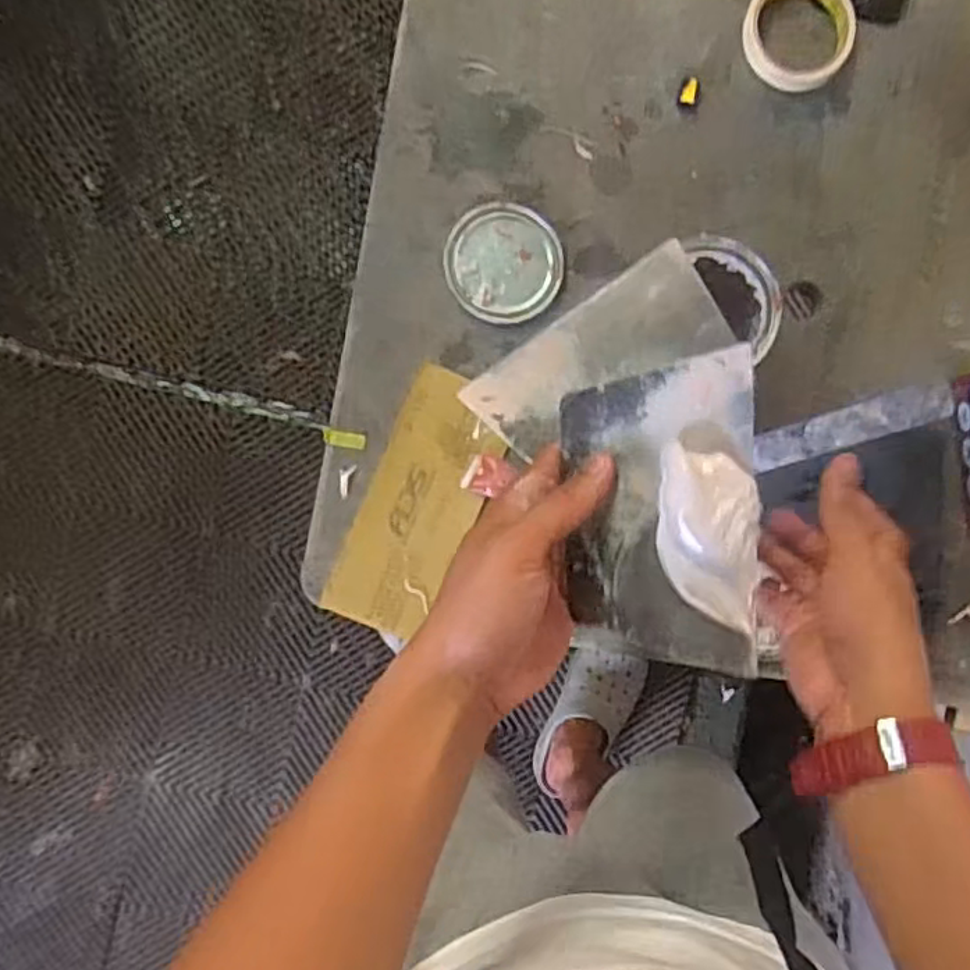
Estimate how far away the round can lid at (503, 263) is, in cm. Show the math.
Edges: (503, 200), (503, 326)
Actual size ≈ 10.9 cm
Apparent size = 326 - 200 = 126 px
Focal length ≈ 830 px
Depth = focal length × actual size / apparent size = 830 × 10.9 / 126 = 71.8 cm
